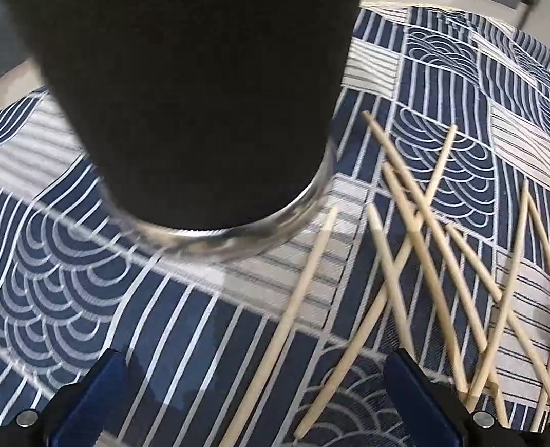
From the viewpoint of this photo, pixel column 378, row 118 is 16.4 cm away.
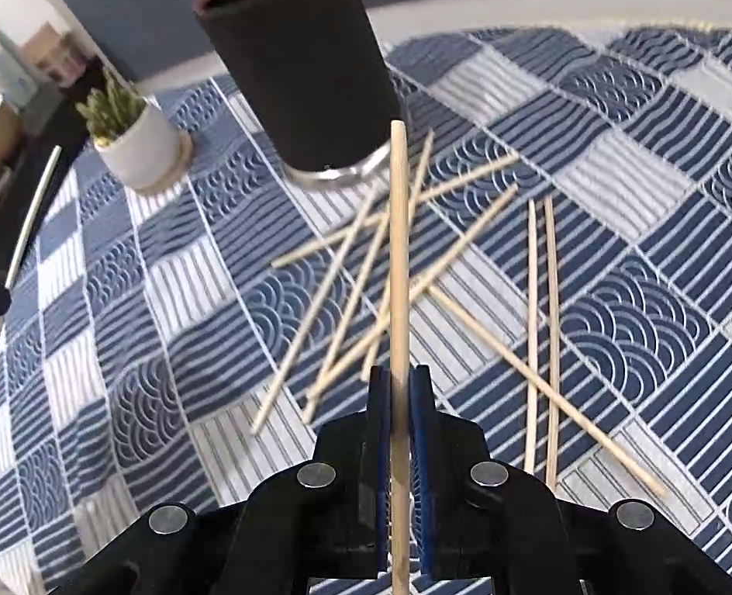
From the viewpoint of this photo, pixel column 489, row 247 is 28.9 cm away.
